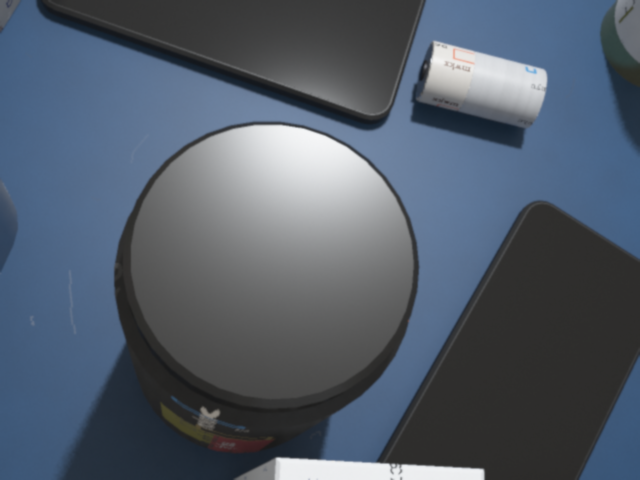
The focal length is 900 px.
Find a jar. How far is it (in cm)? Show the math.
Pixel: (263, 283)
Edge pixels: (131, 356), (398, 195)
Apparent span = √((398 − 131)² + (356 − 195)²) = 312 px
True span ≈ 8.2 cm
Depth = focal length × true span ÷ apparent span = 900 × 8.2 ÷ 312 = 23.7 cm
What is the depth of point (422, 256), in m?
0.37
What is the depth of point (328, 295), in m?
0.22
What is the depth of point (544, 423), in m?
0.35
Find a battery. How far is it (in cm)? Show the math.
Pixel: (481, 85)
Edge pixels: (420, 69), (542, 101)
Apparent span = √((542 − 420)² + (101 − 69)²) = 126 px
True span ≈ 5.3 cm
Depth = focal length × true span ÷ apparent span = 900 × 5.3 ÷ 126 = 37.9 cm
